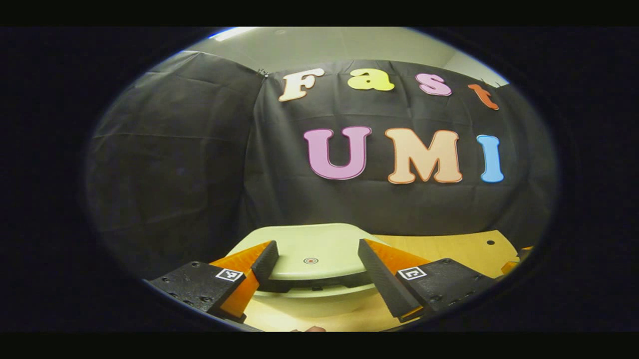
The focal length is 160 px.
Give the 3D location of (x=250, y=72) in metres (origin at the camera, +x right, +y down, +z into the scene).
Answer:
(-0.458, -0.826, 0.725)

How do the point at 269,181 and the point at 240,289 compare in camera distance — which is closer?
the point at 240,289

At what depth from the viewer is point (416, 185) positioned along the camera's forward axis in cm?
59.3

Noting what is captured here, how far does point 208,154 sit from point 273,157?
0.369 meters

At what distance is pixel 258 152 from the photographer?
2.748ft

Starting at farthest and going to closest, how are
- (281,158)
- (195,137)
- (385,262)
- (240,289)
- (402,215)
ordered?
(281,158)
(402,215)
(195,137)
(385,262)
(240,289)

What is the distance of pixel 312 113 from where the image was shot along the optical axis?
28.46 inches

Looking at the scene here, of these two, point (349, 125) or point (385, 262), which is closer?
point (385, 262)

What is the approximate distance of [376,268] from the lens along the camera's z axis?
91mm

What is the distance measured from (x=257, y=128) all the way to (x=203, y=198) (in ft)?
1.750

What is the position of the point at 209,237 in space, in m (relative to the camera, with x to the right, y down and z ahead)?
(-0.532, 0.306, 0.581)

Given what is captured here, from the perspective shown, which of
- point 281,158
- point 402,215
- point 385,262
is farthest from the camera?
point 281,158

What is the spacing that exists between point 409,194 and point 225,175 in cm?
87.4

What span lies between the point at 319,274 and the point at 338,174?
0.626 metres

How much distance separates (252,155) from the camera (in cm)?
83.3

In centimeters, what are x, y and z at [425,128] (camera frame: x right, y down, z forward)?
(45.9, -26.3, 53.4)

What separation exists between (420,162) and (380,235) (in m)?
0.452

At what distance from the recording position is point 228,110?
0.637 meters

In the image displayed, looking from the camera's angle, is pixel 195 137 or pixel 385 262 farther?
pixel 195 137

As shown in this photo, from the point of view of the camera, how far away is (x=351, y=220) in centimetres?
76.9

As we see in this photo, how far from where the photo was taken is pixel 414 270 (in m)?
0.067

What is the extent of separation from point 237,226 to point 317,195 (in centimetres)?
50.2

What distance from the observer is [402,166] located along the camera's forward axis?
598mm
